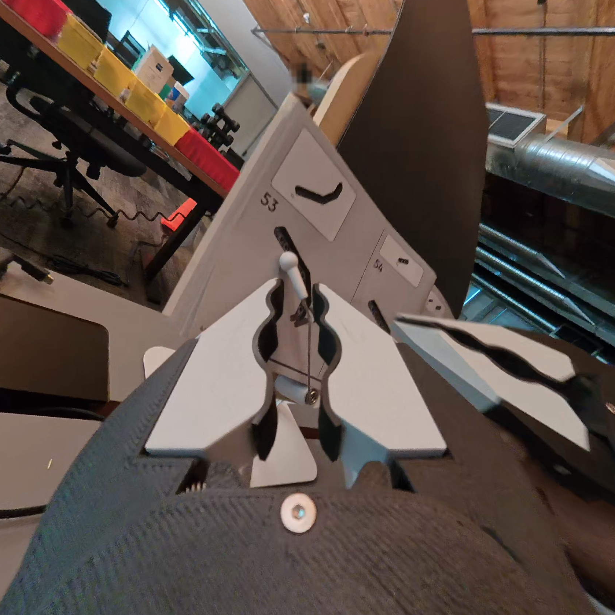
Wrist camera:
Distance, the small white ball-ended lego pin at [294, 273] to point [32, 63]?
=> 140 centimetres
Distance, point [395, 297] to point [102, 254]?
=> 199 centimetres
Distance, point [314, 580] to point [10, 172]?
=> 243 centimetres
Distance, point [574, 300] to point [577, 241]?
=> 108 centimetres
